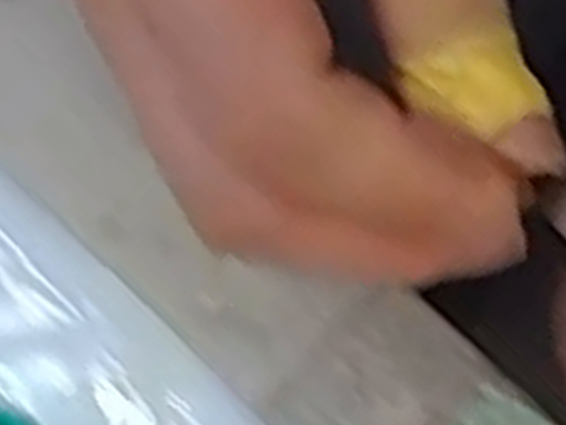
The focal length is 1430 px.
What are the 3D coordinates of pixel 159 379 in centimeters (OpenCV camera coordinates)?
(-2.5, 3.3, 28.5)

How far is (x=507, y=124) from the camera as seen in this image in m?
0.212

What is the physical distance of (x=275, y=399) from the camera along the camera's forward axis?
287mm

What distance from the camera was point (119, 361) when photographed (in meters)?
0.285

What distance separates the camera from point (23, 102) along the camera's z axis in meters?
0.302

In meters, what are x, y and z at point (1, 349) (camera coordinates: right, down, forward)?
(-0.057, 0.028, 0.288)

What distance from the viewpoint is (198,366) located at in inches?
11.28

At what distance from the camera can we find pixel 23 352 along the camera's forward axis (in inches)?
11.34

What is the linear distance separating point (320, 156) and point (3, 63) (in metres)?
0.123

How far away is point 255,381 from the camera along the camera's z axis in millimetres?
288

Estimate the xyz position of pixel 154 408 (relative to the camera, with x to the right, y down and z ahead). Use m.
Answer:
(-0.026, 0.039, 0.283)

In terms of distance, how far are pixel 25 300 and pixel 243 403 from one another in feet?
0.160

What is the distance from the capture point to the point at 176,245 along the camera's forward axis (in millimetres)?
298

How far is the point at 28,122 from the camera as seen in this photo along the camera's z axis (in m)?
0.301
